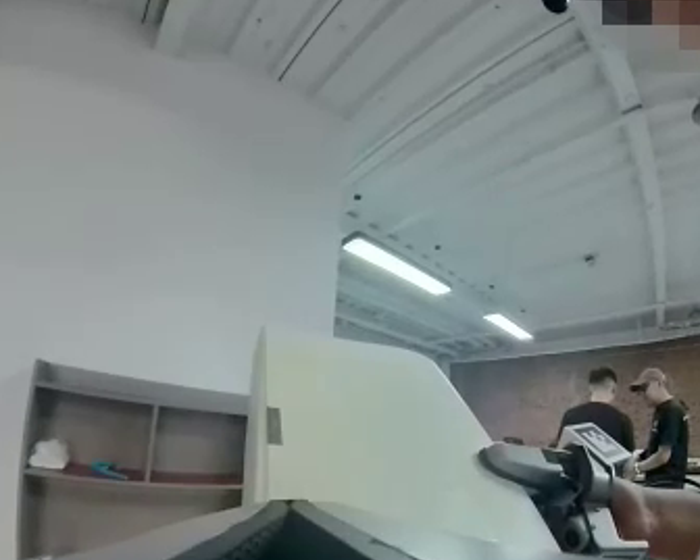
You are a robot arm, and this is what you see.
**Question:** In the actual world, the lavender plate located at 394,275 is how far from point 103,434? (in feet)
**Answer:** I can't tell, because I don't see any lavender plate.

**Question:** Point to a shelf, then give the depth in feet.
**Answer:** 134,479, 1.8 feet

